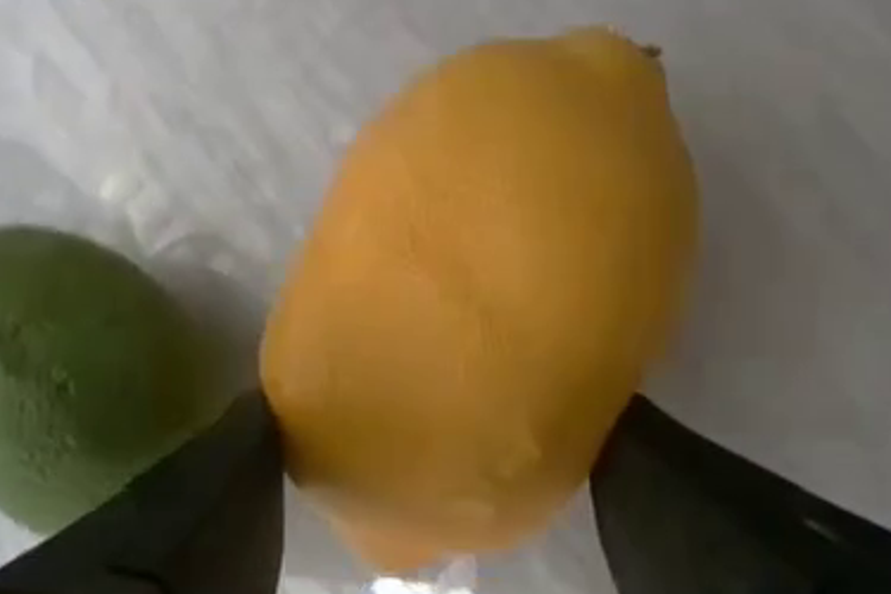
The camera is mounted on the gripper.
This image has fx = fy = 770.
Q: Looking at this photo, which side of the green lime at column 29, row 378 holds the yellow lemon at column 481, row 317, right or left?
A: right
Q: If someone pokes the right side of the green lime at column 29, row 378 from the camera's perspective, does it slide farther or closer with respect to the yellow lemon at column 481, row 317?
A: farther
